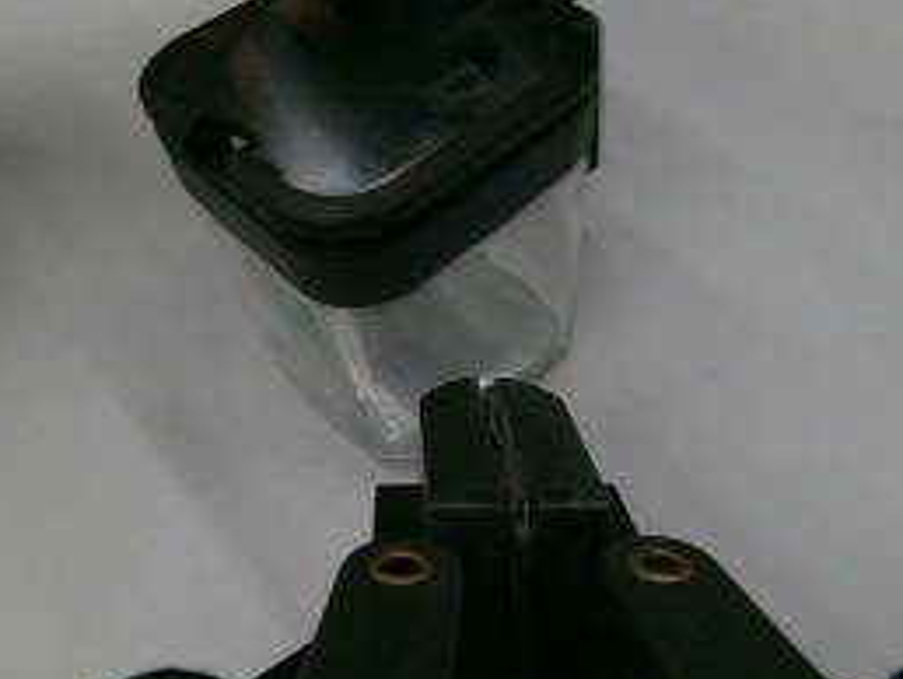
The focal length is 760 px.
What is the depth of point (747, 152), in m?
0.24
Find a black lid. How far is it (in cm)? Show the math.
Position in the image: (376, 113)
Edges: (210, 207), (582, 12)
Span in the image = sqrt((582 - 210)^2 + (207 - 12)^2) = 420 px
Actual span ≈ 8.0 cm
Depth = focal length * actual span / span in the image = 760 * 8.0 / 420 = 14.5 cm
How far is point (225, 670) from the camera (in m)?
0.18
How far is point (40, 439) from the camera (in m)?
0.22
